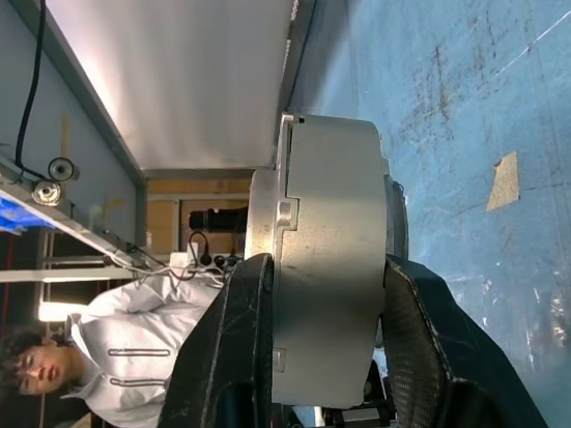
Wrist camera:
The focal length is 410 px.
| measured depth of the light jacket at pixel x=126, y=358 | 1.145 metres. |
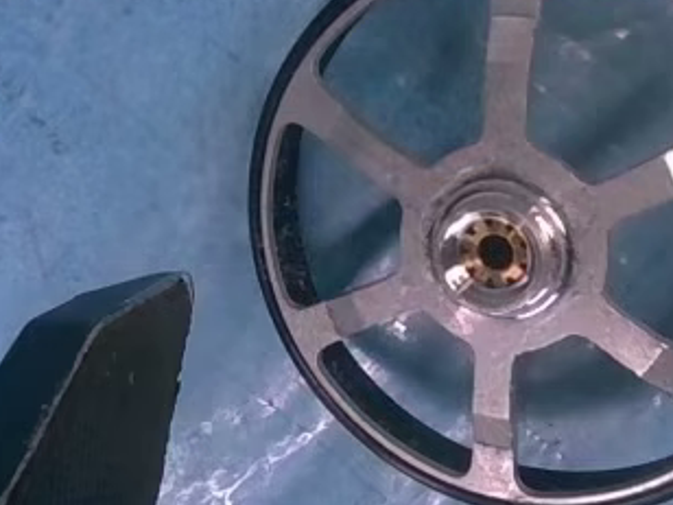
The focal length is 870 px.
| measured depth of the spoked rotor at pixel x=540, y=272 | 0.111 metres. |
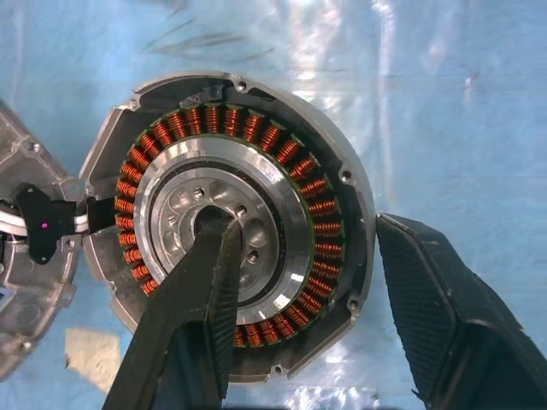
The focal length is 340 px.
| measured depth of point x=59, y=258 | 0.103 metres. |
